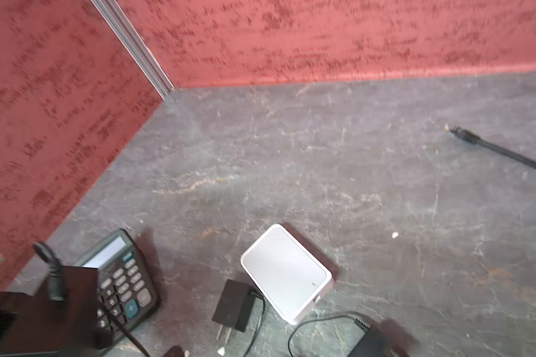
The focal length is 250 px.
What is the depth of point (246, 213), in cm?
39.5
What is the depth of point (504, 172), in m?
0.295
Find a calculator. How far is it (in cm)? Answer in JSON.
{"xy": [127, 290], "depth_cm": 37.0}
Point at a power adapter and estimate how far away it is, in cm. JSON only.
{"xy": [232, 312], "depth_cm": 29.2}
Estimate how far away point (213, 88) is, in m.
0.645
